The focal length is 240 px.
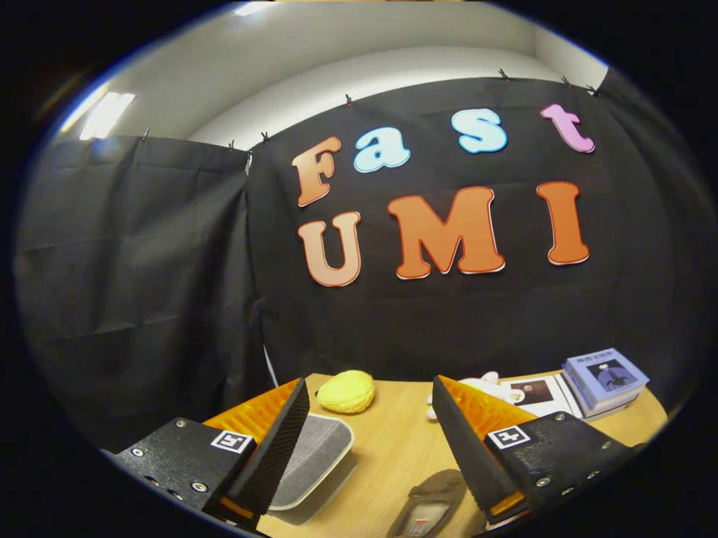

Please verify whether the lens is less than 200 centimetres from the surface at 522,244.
Yes.
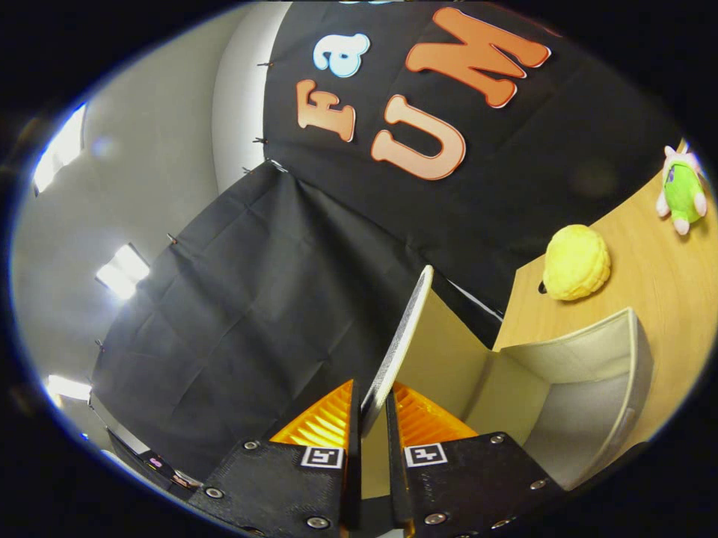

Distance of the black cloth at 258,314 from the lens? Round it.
89 centimetres.
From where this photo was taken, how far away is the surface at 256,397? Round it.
73 centimetres.
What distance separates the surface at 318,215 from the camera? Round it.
112 centimetres.
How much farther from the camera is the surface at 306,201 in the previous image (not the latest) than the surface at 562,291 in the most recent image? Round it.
70 centimetres.
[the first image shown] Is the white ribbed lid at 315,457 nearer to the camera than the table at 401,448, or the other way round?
The white ribbed lid.
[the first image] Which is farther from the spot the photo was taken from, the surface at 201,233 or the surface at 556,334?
The surface at 201,233.
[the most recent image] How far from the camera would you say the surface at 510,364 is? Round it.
24 centimetres.
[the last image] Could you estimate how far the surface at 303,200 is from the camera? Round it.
115 centimetres.
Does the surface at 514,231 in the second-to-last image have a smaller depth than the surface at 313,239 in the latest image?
Yes.
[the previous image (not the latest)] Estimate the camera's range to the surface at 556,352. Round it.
58 centimetres.
